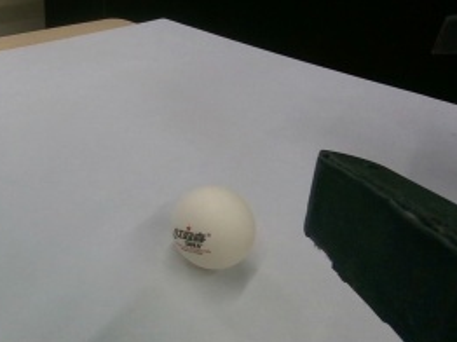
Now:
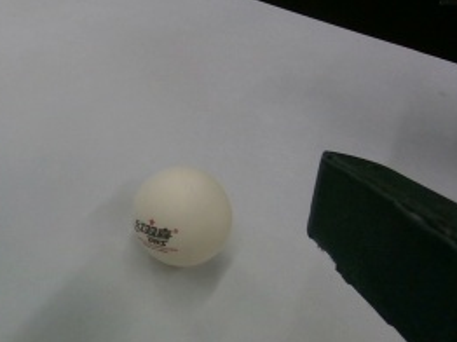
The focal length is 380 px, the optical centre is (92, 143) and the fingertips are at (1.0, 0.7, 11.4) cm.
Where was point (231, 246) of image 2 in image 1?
[256, 254]
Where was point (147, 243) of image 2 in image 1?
[184, 247]
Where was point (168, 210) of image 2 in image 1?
[202, 217]
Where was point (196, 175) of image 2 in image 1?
[225, 191]
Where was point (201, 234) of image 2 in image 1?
[230, 240]
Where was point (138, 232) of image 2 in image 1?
[177, 239]
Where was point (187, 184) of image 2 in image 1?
[217, 196]
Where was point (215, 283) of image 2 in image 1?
[244, 286]
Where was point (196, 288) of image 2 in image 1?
[227, 290]
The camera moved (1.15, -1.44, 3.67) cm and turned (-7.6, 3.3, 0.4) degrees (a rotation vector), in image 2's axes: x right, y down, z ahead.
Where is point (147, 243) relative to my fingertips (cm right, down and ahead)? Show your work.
In image 1: (184, 247)
Lens distortion: small
Corrected for the turn = (184, 247) rotated by (7.6, -3.3, -0.4) degrees = (160, 193)
Disparity in y = 193 - 243 = -50 px
Pixels from centre = 193 - 143 = 50 px
Depth = (focal length * move down - pixels from centre * move ahead) / disparity = (380 * (-1.44) - 50 * 3.67) / (-50) = (-547.2 - 183.5) / (-50) = -730.7 / (-50) = 14.6 cm
Right of the camera = (x - centre x) * depth / focal length = (147 - 92) * 14.6 / 380 = 2.1 cm
Down from the camera = (y - centre y) * depth / focal length = (243 - 143) * 14.6 / 380 = 3.8 cm
Offset = (right, down, depth) - fingertips = (2.1, 3.8, 14.6) - (1.0, 0.7, 11.4) = (1.1, 3.1, 3.2) cm
Between the fingers? no
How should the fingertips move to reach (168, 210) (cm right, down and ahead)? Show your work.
In image 1: (202, 217)
Lens distortion: small
Corrected for the turn = (202, 217) rotated by (7.6, -3.3, -0.4) degrees = (177, 164)
Disparity in y = 164 - 210 = -46 px
Pixels from centre = 164 - 143 = 21 px
Depth = (focal length * move down - pixels from centre * move ahead) / disparity = (380 * (-1.44) - 21 * 3.67) / (-46) = (-547.2 - 77.07) / (-46) = -624.27 / (-46) = 13.6 cm
Right of the camera = (x - centre x) * depth / focal length = (168 - 92) * 13.6 / 380 = 2.7 cm
Down from the camera = (y - centre y) * depth / focal length = (210 - 143) * 13.6 / 380 = 2.4 cm
Offset = (right, down, depth) - fingertips = (2.7, 2.4, 13.6) - (1.0, 0.7, 11.4) = (1.7, 1.7, 2.2) cm
Between the fingers? no
